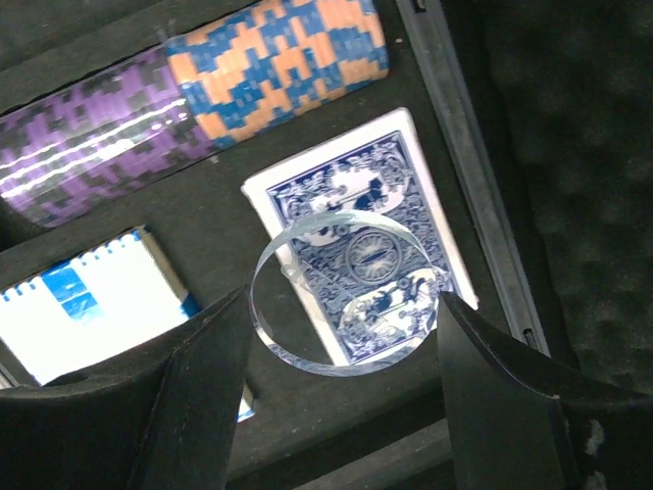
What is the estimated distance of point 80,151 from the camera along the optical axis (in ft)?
0.480

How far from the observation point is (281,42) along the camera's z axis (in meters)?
0.141

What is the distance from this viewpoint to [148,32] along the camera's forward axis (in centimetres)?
15.2

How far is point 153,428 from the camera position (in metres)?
0.079

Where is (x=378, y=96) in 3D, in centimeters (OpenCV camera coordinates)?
(2.0, -5.6, 16.4)

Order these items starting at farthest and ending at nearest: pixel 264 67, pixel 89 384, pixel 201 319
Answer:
pixel 264 67 > pixel 201 319 > pixel 89 384

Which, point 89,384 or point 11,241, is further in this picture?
point 11,241

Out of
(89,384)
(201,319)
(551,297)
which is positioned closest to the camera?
(89,384)

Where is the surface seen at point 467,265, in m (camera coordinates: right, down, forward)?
(0.061, 0.009, 0.186)

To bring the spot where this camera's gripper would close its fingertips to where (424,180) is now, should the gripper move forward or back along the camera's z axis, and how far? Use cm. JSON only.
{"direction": "forward", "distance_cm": 1.9}

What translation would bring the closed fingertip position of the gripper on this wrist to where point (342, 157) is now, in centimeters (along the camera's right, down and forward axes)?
(0.0, -5.0, 1.5)

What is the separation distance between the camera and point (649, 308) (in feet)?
0.579

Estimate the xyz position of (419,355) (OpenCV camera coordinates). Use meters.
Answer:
(0.047, 0.055, 0.217)

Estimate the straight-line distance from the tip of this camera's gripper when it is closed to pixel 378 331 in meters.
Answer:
0.033

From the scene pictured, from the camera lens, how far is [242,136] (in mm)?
158

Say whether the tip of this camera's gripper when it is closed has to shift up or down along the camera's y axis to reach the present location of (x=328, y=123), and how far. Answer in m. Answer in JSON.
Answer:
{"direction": "up", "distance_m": 0.063}

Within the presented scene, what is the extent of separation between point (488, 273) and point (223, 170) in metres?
0.118

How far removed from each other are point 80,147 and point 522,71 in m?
0.155

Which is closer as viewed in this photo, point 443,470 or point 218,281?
point 218,281

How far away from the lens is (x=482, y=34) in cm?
15.9

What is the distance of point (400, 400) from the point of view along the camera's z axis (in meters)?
0.228

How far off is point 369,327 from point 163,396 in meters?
0.103

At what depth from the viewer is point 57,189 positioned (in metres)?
0.151

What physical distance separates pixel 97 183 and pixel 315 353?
0.098 meters

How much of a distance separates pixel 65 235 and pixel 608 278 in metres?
0.218

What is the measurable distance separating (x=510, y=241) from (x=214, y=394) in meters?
0.133

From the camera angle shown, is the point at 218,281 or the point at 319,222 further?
the point at 218,281
